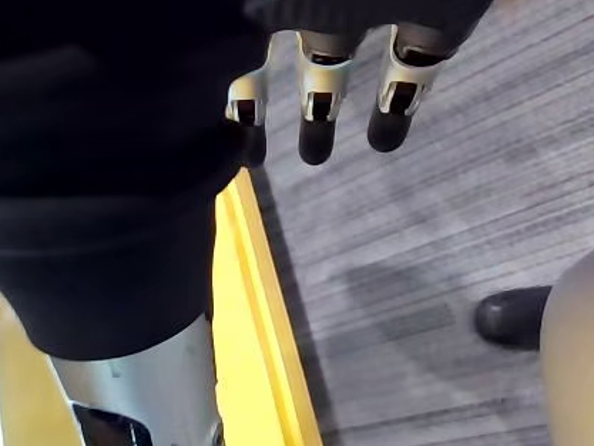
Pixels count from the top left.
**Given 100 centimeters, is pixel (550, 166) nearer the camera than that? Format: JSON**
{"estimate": true}

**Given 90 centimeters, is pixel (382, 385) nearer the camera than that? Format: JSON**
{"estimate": true}

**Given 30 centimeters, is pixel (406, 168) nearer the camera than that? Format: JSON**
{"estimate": false}

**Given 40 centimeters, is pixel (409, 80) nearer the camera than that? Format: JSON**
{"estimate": true}

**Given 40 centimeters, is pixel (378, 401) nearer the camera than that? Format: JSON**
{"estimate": false}

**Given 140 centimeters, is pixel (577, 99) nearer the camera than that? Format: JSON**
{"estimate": true}

